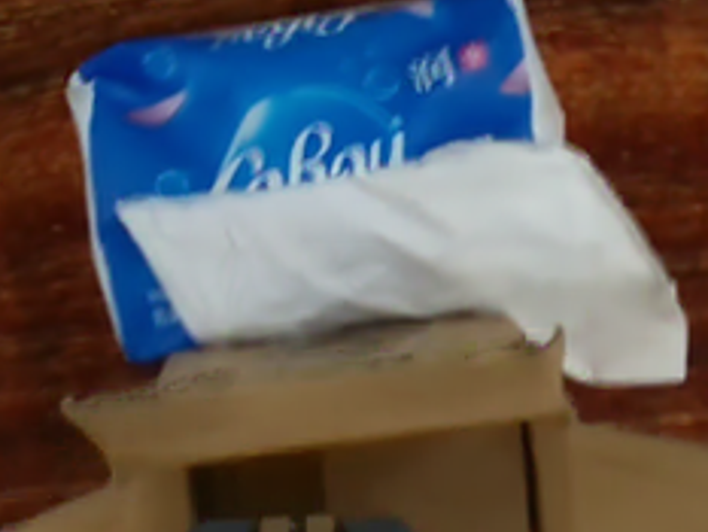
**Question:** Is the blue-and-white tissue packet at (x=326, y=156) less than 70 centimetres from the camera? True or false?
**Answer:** true

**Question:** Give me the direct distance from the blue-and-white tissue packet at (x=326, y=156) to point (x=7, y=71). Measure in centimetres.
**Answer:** approx 12.1 centimetres

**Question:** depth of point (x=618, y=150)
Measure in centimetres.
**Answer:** About 45.3 centimetres.

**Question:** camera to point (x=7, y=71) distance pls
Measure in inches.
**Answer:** 17.6 inches, roughly.

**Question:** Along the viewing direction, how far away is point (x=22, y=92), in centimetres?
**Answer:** Maybe 44.9 centimetres.

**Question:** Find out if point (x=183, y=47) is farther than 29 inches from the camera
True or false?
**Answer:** false

